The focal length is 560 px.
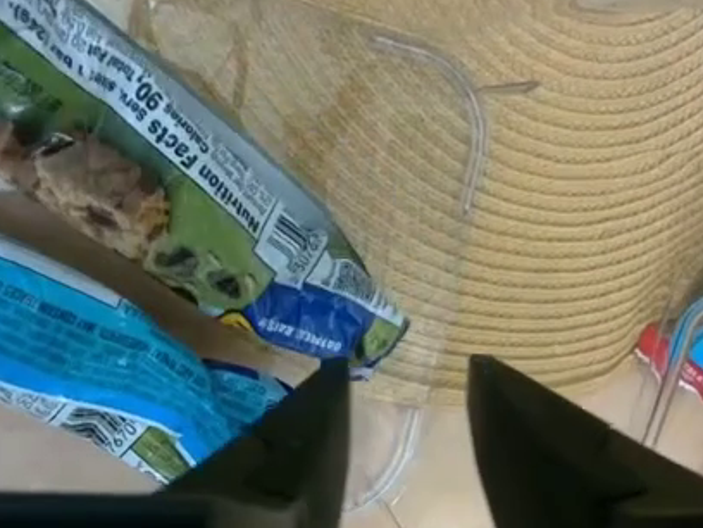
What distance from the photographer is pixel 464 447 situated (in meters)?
0.198

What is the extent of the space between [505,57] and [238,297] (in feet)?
0.348

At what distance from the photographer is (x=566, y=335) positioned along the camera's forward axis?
0.203m

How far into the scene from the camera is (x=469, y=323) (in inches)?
7.23

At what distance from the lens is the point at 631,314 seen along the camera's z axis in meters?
0.214

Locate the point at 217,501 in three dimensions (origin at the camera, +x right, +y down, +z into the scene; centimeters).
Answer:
(-0.9, 1.5, 3.6)

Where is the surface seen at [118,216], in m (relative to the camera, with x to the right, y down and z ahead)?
(-0.044, -0.009, 0.105)

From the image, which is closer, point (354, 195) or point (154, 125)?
point (154, 125)

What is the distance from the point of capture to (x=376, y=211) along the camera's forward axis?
0.160m

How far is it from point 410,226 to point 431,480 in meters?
0.094

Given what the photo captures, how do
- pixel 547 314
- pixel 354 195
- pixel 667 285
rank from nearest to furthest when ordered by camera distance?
pixel 354 195
pixel 547 314
pixel 667 285

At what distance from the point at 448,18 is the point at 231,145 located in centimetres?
8.0

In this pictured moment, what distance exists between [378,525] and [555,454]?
14.4cm

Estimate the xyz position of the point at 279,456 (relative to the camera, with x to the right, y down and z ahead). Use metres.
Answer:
(-0.008, 0.023, 0.065)

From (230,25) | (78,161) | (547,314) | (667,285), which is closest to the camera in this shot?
(78,161)

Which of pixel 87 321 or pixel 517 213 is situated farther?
pixel 517 213

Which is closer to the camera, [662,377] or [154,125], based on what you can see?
[154,125]

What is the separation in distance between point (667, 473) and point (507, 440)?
0.022m

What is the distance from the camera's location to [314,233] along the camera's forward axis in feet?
0.375

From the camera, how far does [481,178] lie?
0.171 metres

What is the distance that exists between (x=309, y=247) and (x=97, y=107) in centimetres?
4.7

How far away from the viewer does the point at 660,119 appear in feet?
0.633

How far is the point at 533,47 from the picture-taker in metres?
0.166
